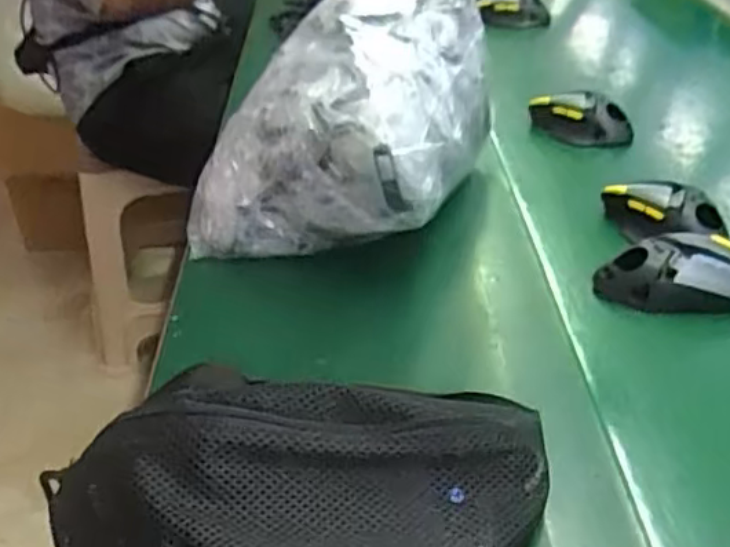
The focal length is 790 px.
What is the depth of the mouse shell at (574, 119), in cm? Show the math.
Endpoints: (529, 119), (631, 123)
Physical size ~ 10.8 cm
Size in pixels = sqrt((631 - 529)**2 + (123 - 119)**2) = 102 px
Distance from the camera = focal length * physical size / size in pixels = 790 * 10.8 / 102 = 83.6 cm
